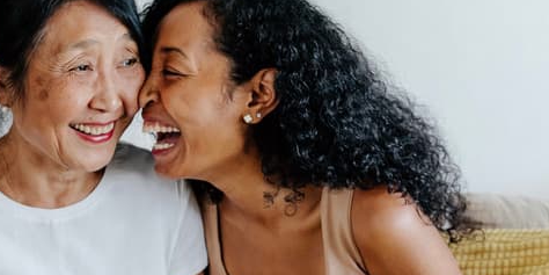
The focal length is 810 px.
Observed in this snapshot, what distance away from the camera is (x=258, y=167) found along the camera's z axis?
4.63ft

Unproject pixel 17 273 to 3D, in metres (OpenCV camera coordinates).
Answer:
(-0.43, 0.23, 1.32)

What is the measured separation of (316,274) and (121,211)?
0.36 metres

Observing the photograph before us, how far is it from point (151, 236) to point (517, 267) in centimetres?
74

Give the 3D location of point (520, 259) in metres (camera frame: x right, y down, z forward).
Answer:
(0.49, 0.24, 1.64)

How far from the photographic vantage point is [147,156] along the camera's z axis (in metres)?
1.50

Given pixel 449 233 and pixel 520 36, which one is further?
pixel 520 36

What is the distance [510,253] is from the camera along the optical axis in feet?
5.43

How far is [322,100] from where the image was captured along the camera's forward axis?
53.6 inches

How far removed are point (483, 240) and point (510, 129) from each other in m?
0.48

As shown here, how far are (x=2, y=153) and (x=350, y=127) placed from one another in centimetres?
60

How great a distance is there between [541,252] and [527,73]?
1.80 ft

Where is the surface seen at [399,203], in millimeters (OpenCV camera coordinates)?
(207, 111, 1368)

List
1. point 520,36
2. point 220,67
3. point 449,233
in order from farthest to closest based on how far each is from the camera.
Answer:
point 520,36
point 449,233
point 220,67

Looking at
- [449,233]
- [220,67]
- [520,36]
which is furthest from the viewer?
[520,36]

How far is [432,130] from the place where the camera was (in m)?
1.62

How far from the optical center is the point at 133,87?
4.31 ft

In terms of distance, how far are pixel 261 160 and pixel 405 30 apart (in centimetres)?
73

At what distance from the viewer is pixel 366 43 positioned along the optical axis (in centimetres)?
199

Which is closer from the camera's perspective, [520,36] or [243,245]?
[243,245]

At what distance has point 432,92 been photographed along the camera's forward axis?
6.64ft

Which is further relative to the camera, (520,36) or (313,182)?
(520,36)

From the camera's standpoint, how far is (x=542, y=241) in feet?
5.44
